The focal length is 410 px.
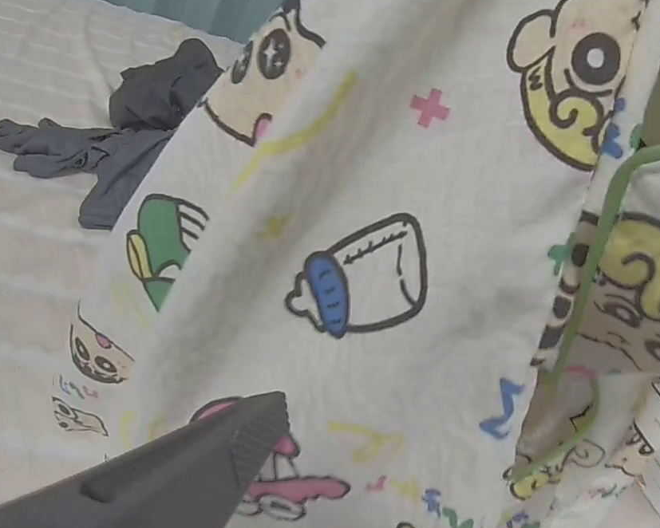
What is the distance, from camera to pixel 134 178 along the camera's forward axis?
517mm

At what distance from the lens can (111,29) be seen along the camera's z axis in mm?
867

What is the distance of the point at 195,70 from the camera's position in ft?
1.887

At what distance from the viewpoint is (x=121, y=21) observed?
0.920 metres

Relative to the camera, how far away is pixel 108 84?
705mm

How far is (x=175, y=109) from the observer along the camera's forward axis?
0.556 metres

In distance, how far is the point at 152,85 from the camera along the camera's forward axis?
55.2 cm

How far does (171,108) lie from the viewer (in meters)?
0.554
